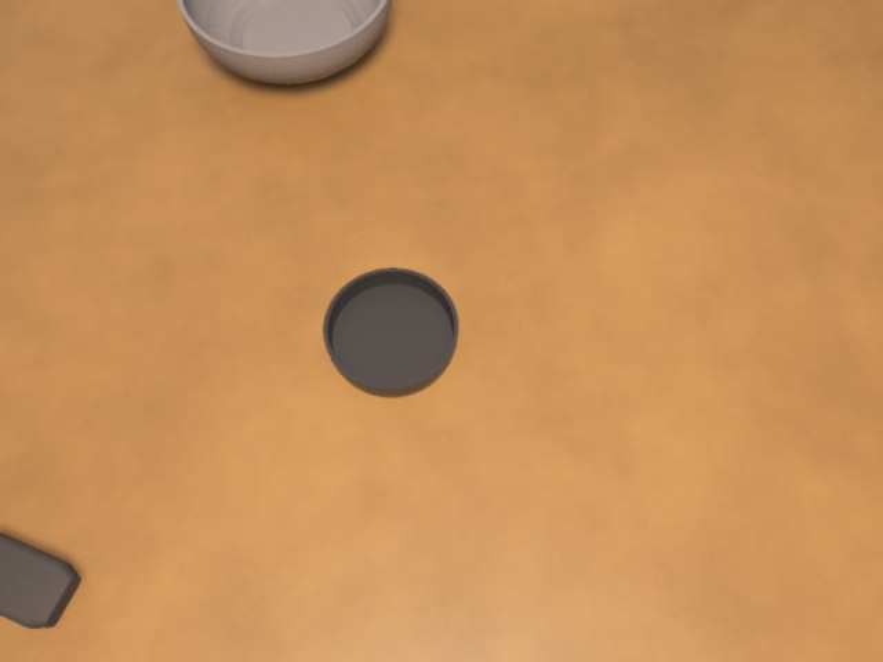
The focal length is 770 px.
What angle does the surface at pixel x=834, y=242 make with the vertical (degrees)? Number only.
90
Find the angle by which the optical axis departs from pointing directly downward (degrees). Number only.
27
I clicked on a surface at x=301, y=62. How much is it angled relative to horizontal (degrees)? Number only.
87
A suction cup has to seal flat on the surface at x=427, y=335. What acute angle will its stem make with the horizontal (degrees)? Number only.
90
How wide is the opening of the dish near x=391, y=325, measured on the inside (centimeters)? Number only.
5.1
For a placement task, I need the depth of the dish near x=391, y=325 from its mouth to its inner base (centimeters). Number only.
1.0
